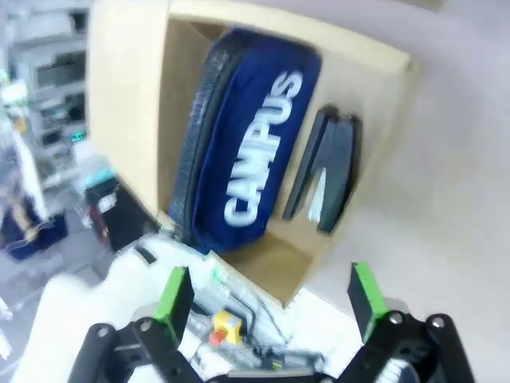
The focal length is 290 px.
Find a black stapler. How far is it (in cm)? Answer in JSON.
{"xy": [330, 153], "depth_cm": 23.8}
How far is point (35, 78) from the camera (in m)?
1.238
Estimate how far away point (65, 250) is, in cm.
322.4
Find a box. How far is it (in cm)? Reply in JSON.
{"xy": [149, 47], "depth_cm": 22.1}
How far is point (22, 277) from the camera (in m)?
2.670
